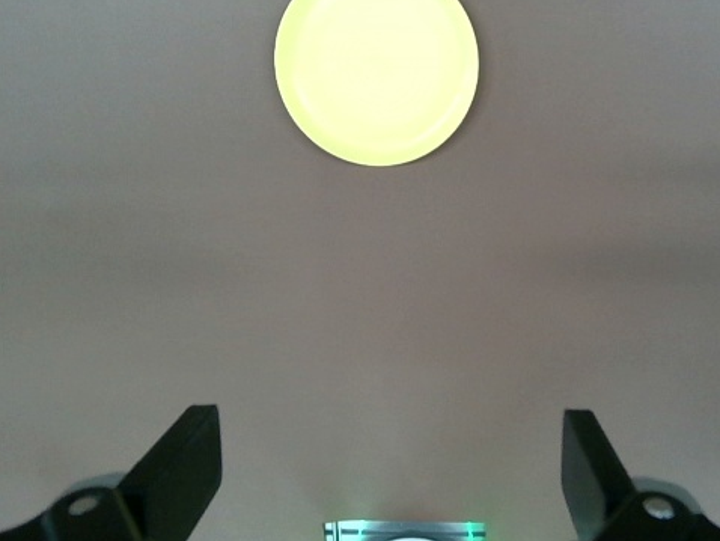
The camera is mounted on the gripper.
What's the fingertip-to-target distance if the target is the yellow plate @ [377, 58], in m? Leave out the unit.
=> 0.429
